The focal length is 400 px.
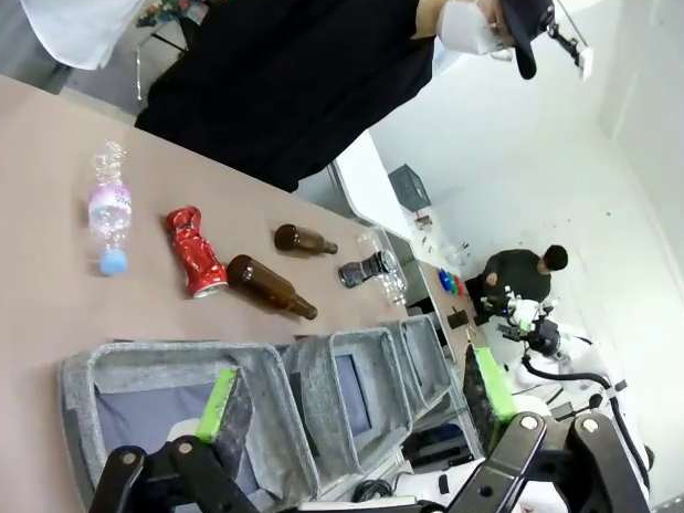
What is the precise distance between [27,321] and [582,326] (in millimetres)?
3840

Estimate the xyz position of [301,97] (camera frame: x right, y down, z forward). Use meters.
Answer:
(-0.073, -0.283, 0.677)

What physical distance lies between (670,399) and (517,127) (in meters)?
2.95

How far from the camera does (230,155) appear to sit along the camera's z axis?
2.412 feet

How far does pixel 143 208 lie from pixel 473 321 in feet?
8.28

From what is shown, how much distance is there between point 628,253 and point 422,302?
7.743 ft

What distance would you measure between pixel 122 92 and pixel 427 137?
2.20 meters

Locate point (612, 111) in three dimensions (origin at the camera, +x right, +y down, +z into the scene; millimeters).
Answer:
(2364, -1277, 2784)

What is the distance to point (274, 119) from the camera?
700mm

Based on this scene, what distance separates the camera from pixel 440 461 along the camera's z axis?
1.97 m

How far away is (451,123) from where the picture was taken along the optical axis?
2.86 meters

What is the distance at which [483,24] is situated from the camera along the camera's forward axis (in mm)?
603

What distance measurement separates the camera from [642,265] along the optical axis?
2918mm

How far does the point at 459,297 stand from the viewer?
253.4 centimetres

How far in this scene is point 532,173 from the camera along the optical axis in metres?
3.42

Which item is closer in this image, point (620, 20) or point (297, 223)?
point (297, 223)

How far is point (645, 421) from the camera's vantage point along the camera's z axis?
9.170ft

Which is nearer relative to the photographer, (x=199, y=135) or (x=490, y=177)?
(x=199, y=135)

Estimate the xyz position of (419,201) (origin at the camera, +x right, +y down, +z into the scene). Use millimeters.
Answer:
(462, -327, 2356)

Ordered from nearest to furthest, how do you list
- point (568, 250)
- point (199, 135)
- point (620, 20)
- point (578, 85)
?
point (199, 135) < point (620, 20) < point (578, 85) < point (568, 250)

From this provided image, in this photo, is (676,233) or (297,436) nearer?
(297,436)

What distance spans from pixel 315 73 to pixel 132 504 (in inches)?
26.88

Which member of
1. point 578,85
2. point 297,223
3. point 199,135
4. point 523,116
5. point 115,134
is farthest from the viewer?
point 523,116
